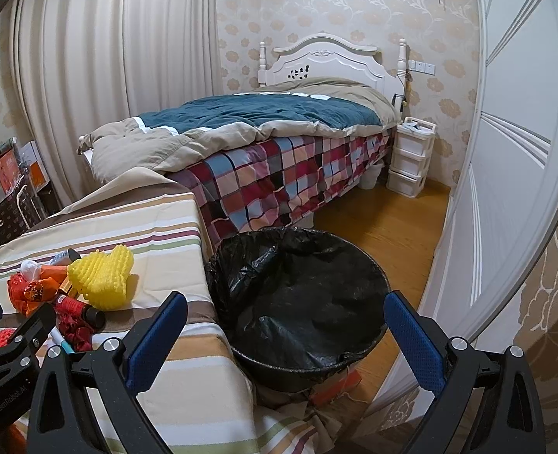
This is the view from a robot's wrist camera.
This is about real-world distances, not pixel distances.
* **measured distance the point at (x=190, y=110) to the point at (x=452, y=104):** 1.89m.
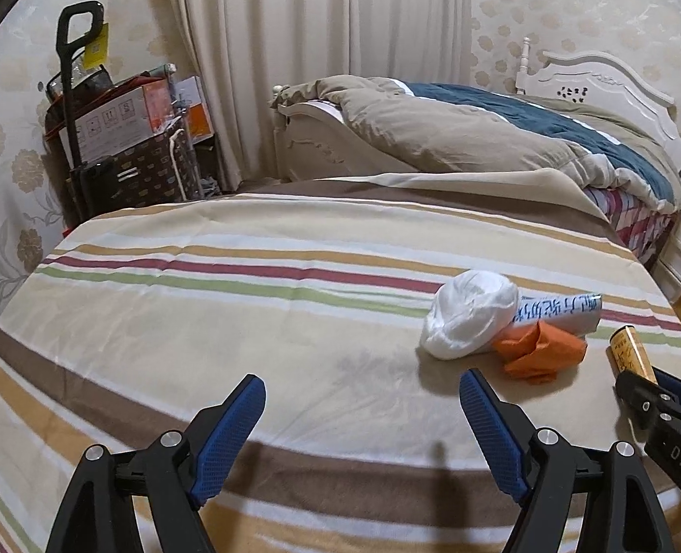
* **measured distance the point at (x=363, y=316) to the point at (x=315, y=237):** 0.09m.
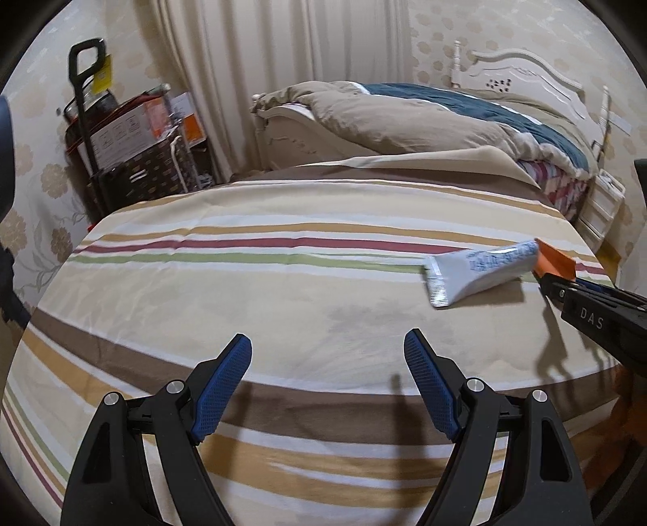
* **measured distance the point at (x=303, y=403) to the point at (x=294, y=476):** 0.04m.
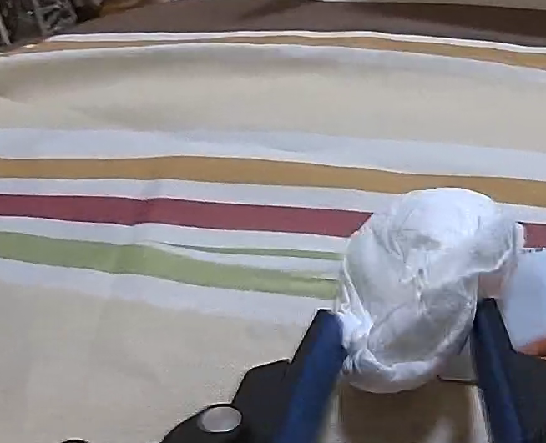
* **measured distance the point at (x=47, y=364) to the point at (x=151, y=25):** 0.19m.
